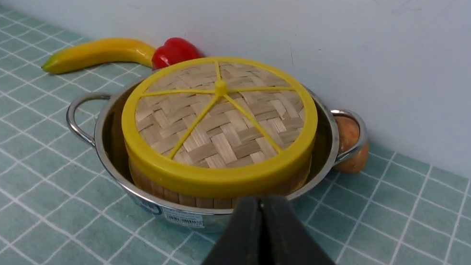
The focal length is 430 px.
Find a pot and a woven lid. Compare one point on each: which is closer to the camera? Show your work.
Pot: pixel (209, 220), depth ≈ 43.1 cm
Woven lid: pixel (219, 111), depth ≈ 47.9 cm
Comparison: 43.1 < 47.9
Closer: pot
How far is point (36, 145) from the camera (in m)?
0.584
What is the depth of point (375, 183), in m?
0.558
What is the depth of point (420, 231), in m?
0.499
